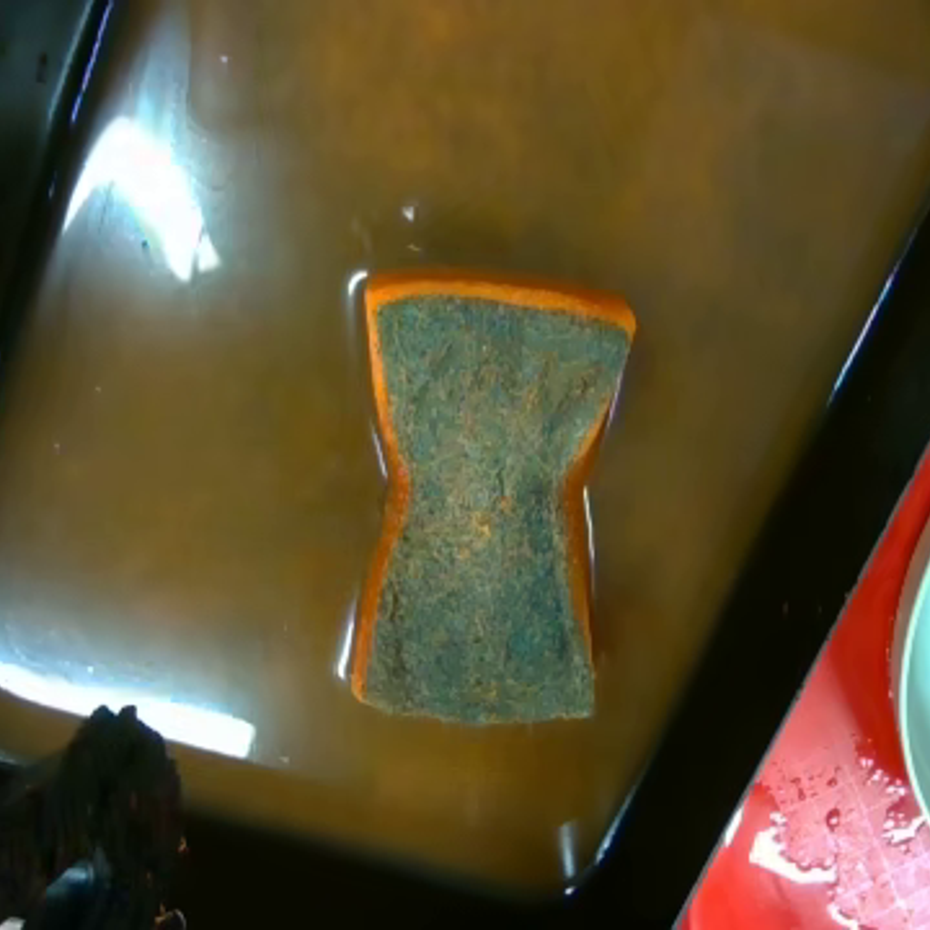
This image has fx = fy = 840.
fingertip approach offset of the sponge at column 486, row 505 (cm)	7.8
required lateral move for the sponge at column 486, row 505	left
